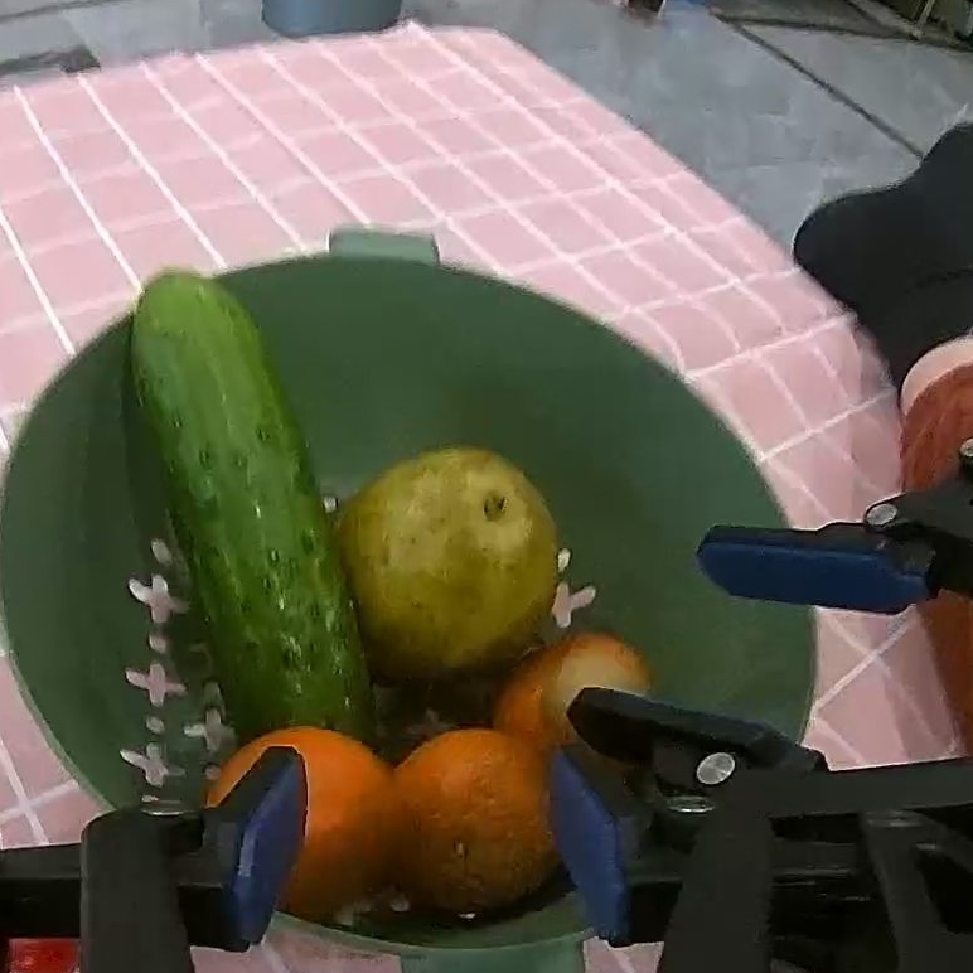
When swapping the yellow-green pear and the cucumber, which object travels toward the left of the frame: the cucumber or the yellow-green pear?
the yellow-green pear

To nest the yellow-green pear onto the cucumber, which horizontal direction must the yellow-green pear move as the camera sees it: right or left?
left

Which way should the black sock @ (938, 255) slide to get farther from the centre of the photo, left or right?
right

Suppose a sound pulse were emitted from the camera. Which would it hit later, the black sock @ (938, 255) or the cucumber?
the black sock

